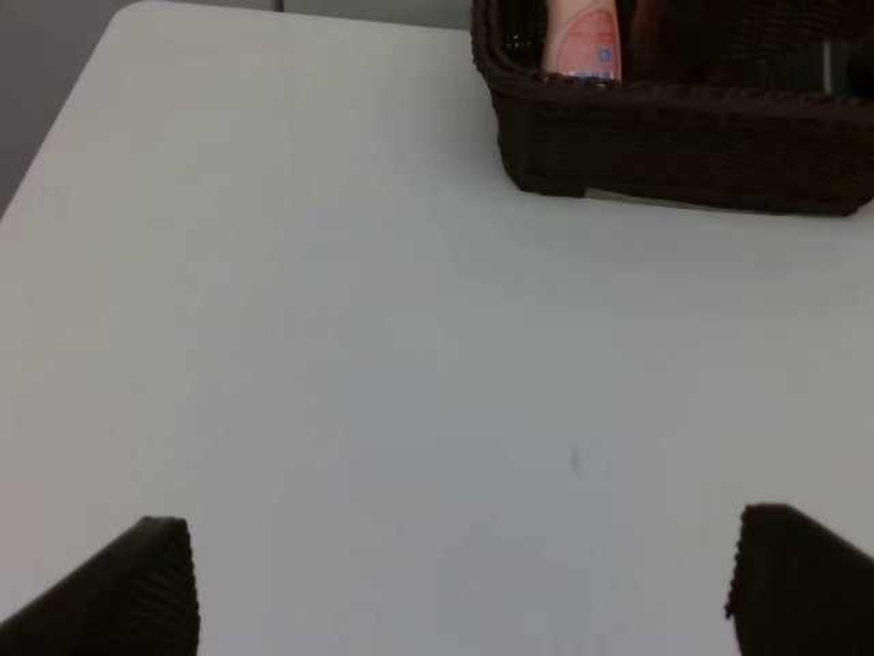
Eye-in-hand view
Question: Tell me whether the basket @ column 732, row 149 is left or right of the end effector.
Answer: right

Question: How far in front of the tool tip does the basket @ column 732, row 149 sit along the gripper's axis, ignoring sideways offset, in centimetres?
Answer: 39.6

